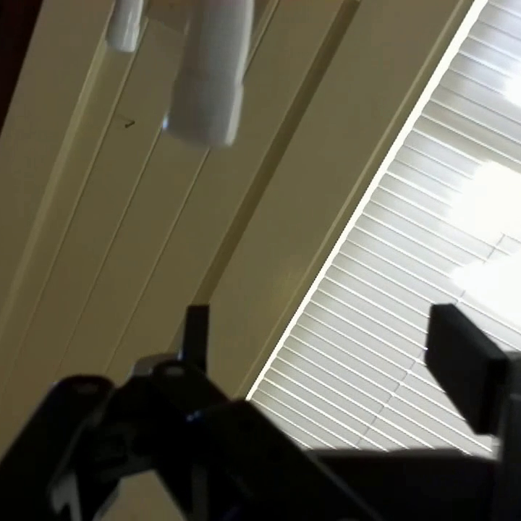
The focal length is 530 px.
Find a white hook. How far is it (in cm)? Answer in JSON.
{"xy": [207, 95], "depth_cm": 13.1}
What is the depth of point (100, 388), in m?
0.111
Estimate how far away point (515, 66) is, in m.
0.670
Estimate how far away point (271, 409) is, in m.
0.861
